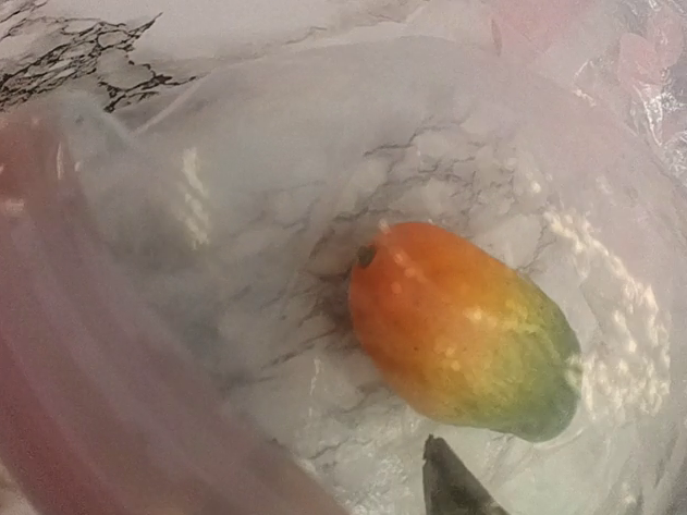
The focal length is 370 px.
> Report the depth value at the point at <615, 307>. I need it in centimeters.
22.0 centimeters
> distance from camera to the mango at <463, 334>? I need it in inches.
3.8 inches
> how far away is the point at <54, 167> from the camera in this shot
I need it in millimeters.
100 millimeters
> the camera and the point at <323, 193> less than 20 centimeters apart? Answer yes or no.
Yes
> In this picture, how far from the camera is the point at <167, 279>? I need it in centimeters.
11.3 centimeters
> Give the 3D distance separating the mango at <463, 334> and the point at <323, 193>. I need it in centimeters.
7.4 centimeters
